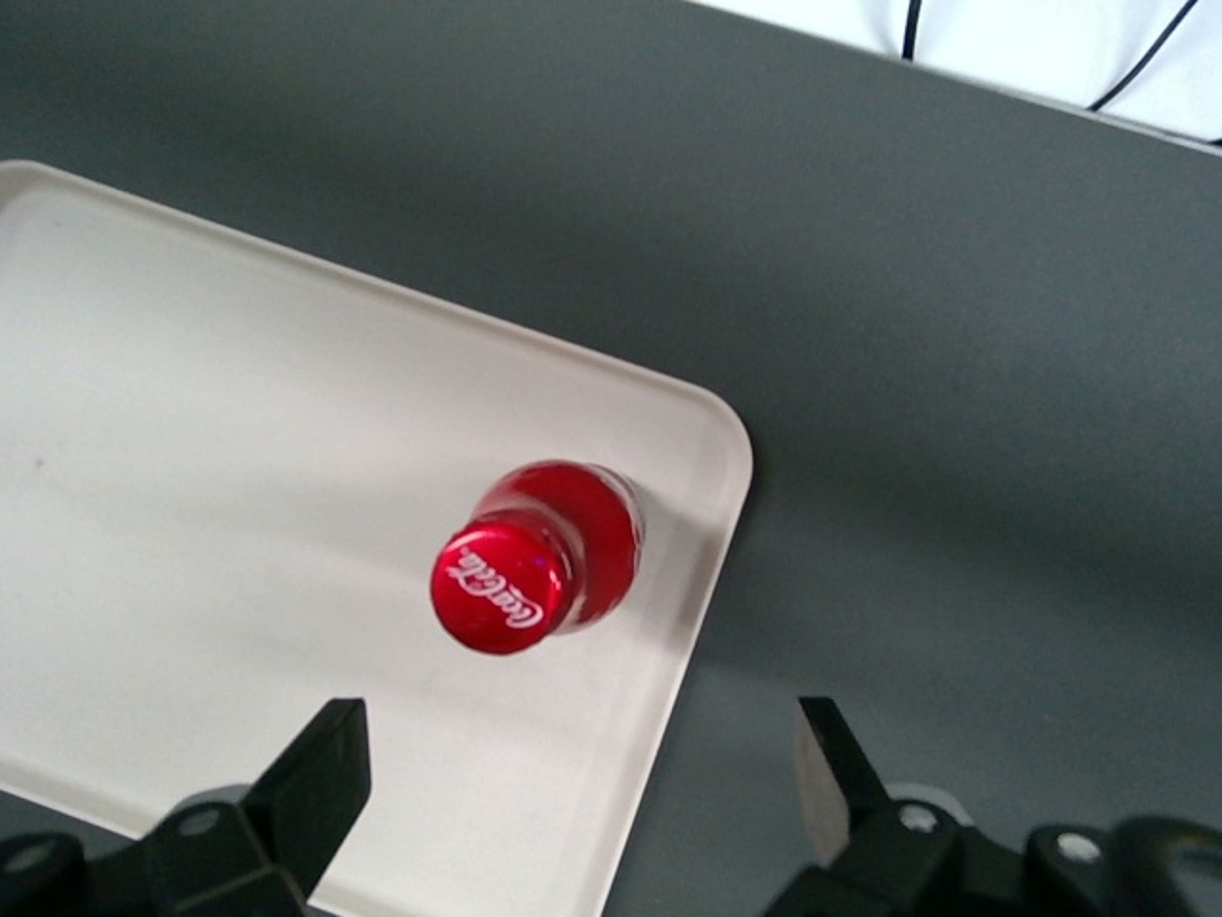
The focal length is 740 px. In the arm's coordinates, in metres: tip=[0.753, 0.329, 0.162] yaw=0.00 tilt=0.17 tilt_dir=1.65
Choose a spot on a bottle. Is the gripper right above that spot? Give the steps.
Bottle: pixel (545, 554)
Going straight down, the gripper lands at: (607, 593)
Offset right in the picture ≈ -0.005 m
Offset up in the picture ≈ 0.033 m
Picture right, in the arm's axes = (cos(yaw), sin(yaw)) = (cos(0.00), sin(0.00)) = (1.000, 0.000)
Picture up, in the arm's axes = (-sin(yaw), cos(yaw)) = (0.000, 1.000)
Move = offset right × picture right + offset up × picture up = -0.005 × (1.000, 0.000) + 0.033 × (0.000, 1.000) = (-0.005, 0.033) m
Goal = tip + move = (0.753, 0.329) + (-0.005, 0.033) = (0.748, 0.362) m
Distance to move = √((-0.005)² + 0.033²) = 0.033 m
Lined up (within 0.02 m)? 0.033 ≥ 0.02, so no
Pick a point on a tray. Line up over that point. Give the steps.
Tray: pixel (252, 430)
Going straight down, the gripper lands at: (607, 593)
Offset right in the picture ≈ -0.161 m
Offset up in the picture ≈ 0.077 m
Picture right, in the arm's axes = (cos(yaw), sin(yaw)) = (cos(0.00), sin(0.00)) = (1.000, 0.000)
Picture up, in the arm's axes = (-sin(yaw), cos(yaw)) = (0.000, 1.000)
Move = offset right × picture right + offset up × picture up = -0.161 × (1.000, 0.000) + 0.077 × (0.000, 1.000) = (-0.161, 0.077) m
Goal = tip + move = (0.753, 0.329) + (-0.161, 0.077) = (0.592, 0.406) m
Distance to move = √((-0.161)² + 0.077²) = 0.178 m
Already lined up (within 0.02 m)? 0.178 ≥ 0.02, so no
